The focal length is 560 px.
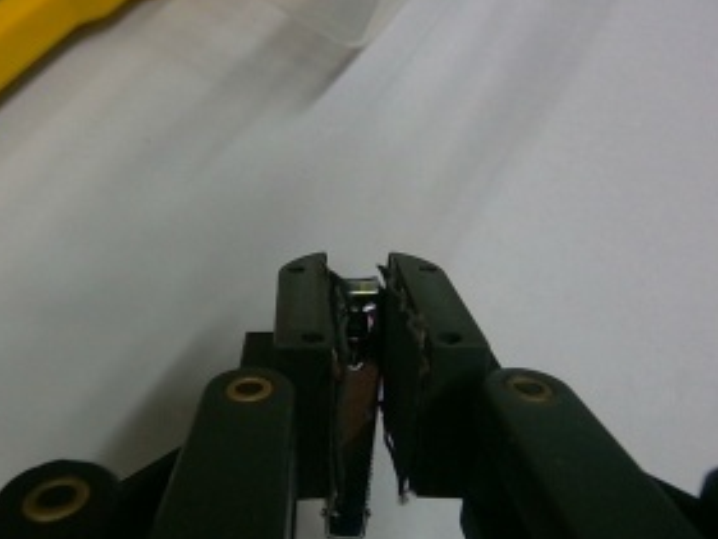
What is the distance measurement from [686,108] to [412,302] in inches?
6.73

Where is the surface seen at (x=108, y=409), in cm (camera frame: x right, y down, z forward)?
(-6.2, 3.5, 13.1)

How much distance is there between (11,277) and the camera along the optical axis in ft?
0.463

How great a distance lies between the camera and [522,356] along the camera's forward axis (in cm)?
15.6

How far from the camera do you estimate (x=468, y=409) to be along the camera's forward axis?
0.253 ft

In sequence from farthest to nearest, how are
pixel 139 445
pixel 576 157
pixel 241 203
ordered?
pixel 576 157, pixel 241 203, pixel 139 445

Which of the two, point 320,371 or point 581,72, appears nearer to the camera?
point 320,371

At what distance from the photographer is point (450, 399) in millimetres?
77

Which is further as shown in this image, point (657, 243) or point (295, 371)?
point (657, 243)

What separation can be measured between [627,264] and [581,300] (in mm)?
21

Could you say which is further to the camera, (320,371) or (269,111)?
(269,111)

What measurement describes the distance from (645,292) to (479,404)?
11.9cm

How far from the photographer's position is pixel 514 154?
186mm

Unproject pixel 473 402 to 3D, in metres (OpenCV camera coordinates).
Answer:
(0.015, 0.018, 0.075)

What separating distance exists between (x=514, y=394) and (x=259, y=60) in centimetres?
15.4

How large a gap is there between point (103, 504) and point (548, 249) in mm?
147

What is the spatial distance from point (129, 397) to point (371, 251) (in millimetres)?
77

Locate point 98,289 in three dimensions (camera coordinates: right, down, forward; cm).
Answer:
(-7.1, 0.5, 14.4)

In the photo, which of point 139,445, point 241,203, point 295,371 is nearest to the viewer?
point 295,371

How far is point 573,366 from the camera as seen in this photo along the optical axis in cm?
15.7

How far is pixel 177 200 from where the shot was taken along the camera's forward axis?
159 mm

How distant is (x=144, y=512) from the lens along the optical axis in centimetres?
6.2

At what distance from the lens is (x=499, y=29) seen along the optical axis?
21.0 cm
